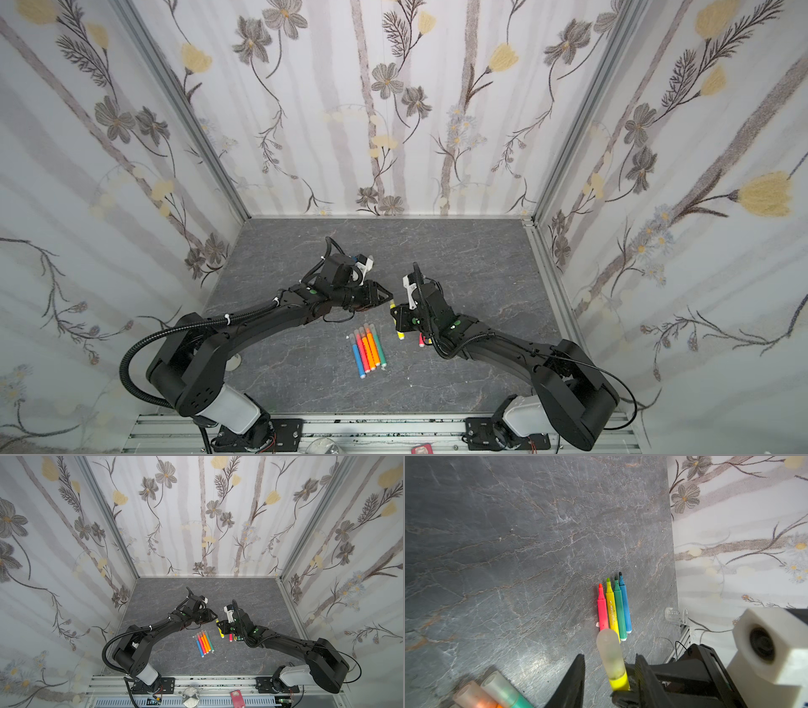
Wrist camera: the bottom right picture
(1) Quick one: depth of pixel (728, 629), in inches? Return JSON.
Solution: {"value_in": 21.4}
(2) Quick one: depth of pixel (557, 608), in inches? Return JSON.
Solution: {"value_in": 7.8}
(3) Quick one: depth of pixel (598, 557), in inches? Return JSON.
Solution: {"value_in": 10.0}
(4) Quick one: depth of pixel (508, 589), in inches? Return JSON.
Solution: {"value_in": 6.3}
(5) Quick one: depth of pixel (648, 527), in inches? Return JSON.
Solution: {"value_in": 15.2}
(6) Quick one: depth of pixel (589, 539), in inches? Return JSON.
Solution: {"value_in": 9.5}
